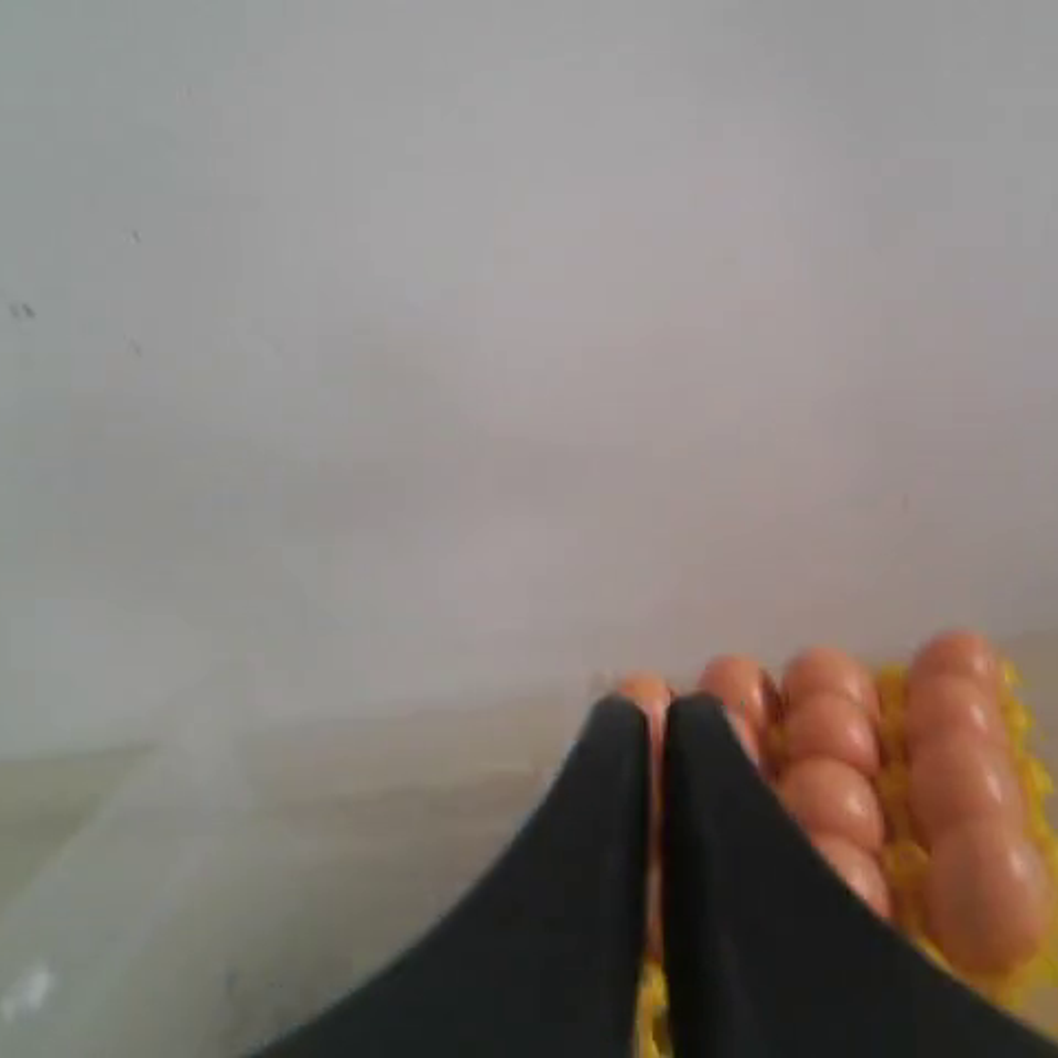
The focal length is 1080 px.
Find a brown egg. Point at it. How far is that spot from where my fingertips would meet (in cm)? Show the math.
Where the fingertips would meet: at (661, 772), depth ≈ 12.0 cm
Brown egg: at (990, 898), depth ≈ 36.5 cm
Ahead = object depth - fingertip depth = 36.5 - 12.0 = 24.5 cm
Right of the fingertips ≈ 10.9 cm
Down from the fingertips ≈ 10.7 cm
Straight-line distance = √(ahead² + right² + down²) = √(24.5² + 10.9² + 10.7²) = 28.9 cm
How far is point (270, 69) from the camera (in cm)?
57.5
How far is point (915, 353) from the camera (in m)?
0.57
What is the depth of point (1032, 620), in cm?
62.2
